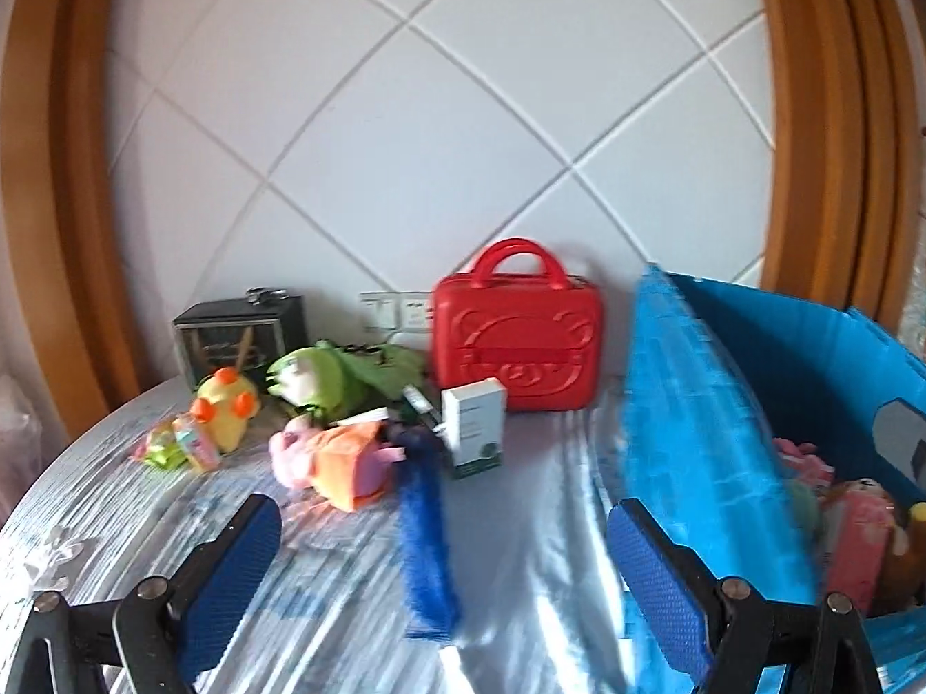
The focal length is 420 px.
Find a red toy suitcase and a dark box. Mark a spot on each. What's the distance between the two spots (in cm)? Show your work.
Red toy suitcase: pixel (531, 330), depth: about 66.0 cm
Dark box: pixel (248, 333), depth: about 75.4 cm
Offset across the image: about 51.4 cm
Depth offset = 75.4 - 66.0 = 9.4 cm
Straight-line distance = sqrt(offset across the image^2 + depth offset^2) = sqrt(51.4^2 + 9.4^2) = 52.3 cm
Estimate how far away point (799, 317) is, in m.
0.478
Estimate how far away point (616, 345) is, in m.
0.839
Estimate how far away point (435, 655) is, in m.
0.365
